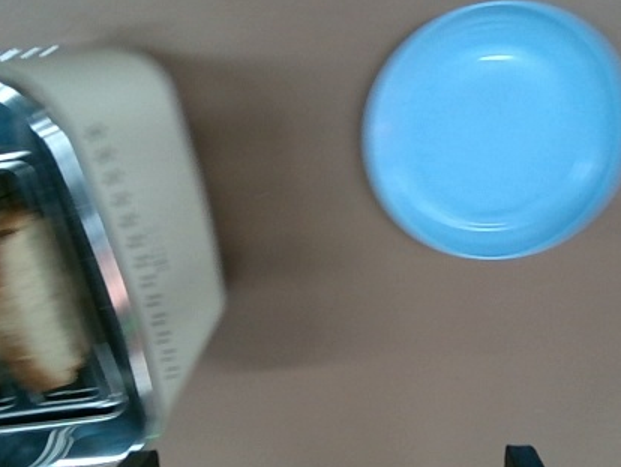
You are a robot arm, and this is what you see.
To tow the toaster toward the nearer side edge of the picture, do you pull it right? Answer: no
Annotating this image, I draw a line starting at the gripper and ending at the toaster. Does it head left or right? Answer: left
